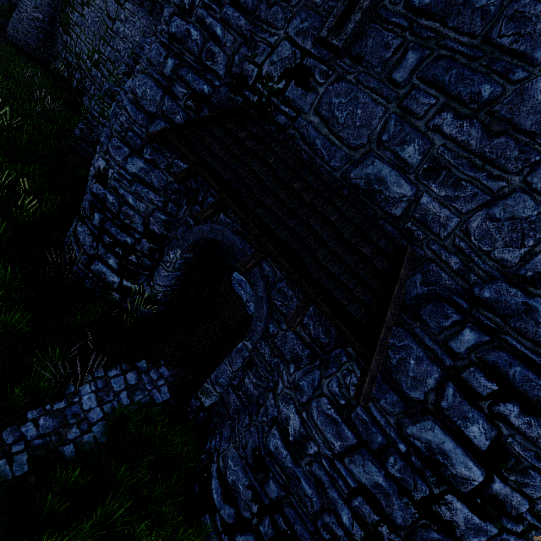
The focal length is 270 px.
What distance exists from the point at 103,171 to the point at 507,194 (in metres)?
8.18

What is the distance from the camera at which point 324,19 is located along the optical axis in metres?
4.61

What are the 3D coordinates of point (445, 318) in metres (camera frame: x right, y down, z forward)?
(2.42, 0.66, 3.75)

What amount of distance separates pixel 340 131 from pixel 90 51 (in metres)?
18.9

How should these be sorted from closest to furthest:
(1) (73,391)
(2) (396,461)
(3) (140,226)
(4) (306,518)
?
(2) (396,461), (4) (306,518), (1) (73,391), (3) (140,226)

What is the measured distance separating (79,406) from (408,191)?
7.55m

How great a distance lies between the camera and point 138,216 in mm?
6980

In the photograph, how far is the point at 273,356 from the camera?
5625mm

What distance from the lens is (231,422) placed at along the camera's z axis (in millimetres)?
6406

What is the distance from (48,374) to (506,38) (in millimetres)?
9117

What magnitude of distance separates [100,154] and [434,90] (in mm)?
7475

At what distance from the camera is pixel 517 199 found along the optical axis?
11.0 ft

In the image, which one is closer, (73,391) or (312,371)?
(312,371)

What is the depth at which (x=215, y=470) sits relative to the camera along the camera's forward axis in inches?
226

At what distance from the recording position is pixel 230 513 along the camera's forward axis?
529cm

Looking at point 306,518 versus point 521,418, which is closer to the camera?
point 521,418

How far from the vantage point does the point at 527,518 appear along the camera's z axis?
334cm

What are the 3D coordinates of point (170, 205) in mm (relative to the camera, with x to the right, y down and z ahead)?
(-2585, -1669, 6980)

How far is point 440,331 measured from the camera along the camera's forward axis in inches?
147

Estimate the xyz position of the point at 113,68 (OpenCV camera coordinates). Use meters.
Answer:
(-8.22, -10.56, 14.17)

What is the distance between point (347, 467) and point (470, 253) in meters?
3.52

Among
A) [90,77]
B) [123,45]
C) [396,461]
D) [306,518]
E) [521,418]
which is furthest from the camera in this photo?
[90,77]
